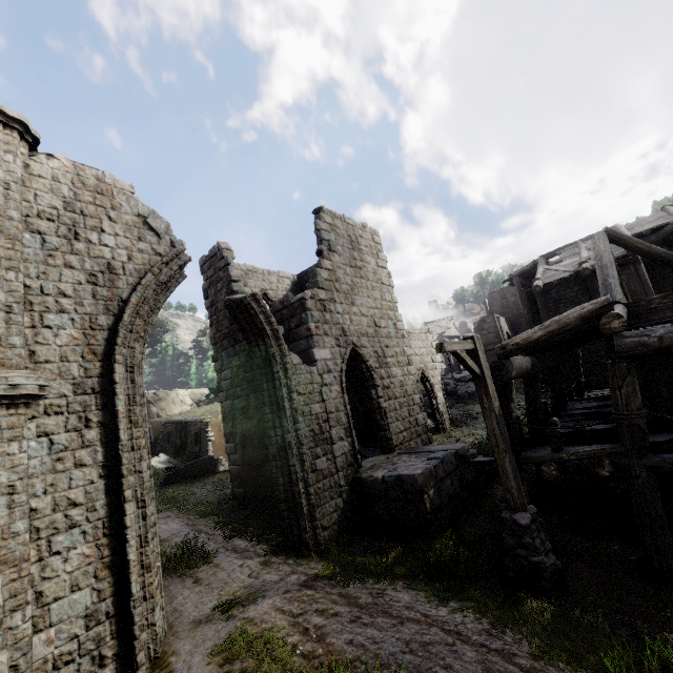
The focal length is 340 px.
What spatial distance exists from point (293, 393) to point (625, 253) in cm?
1983

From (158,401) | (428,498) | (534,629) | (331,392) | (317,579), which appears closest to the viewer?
(534,629)

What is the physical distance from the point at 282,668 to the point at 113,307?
6787mm

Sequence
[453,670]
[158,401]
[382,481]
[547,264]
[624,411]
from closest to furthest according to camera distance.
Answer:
[453,670] < [624,411] < [382,481] < [547,264] < [158,401]

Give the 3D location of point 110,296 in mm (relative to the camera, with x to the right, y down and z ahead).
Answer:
(-4485, -805, 6691)

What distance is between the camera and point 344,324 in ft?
39.6

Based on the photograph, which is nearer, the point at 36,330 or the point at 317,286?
the point at 36,330

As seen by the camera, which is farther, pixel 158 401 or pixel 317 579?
pixel 158 401

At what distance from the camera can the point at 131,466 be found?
602 centimetres

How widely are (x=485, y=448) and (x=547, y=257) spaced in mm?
18200

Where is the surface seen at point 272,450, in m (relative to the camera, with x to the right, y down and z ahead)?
(-1.65, 2.96, 8.74)

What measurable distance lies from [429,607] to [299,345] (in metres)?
7.28

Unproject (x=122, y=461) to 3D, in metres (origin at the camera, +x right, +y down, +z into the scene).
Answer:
(-3.71, 2.16, 5.84)

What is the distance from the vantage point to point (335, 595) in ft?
21.3

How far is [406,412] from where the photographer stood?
13414 millimetres

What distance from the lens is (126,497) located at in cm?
573

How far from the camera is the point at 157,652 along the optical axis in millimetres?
5520

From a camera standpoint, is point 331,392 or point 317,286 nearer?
point 331,392

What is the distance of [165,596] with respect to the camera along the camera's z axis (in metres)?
7.17

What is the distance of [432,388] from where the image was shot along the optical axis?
18094 millimetres

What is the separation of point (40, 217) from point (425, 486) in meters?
10.1

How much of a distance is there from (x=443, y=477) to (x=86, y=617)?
8120 mm

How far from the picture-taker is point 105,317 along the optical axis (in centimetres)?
651
